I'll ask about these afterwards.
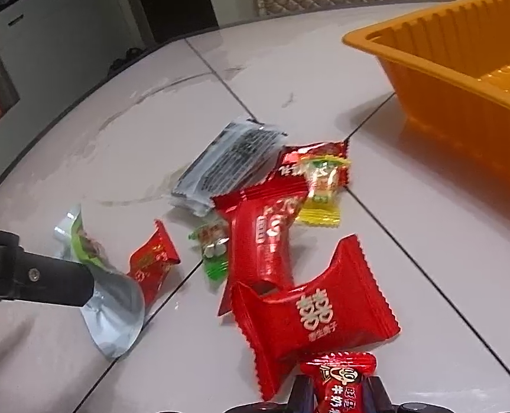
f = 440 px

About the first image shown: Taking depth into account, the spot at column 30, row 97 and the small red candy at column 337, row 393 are 2.468 m apart.
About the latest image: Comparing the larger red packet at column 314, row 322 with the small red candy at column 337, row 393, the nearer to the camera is the small red candy.
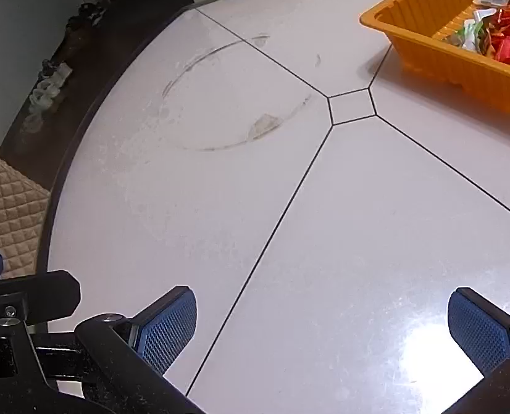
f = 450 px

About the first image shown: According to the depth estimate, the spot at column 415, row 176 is 0.256 m from the camera.
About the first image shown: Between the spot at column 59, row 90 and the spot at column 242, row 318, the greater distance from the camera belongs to the spot at column 59, row 90.
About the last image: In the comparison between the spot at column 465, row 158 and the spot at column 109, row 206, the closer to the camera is the spot at column 465, row 158.
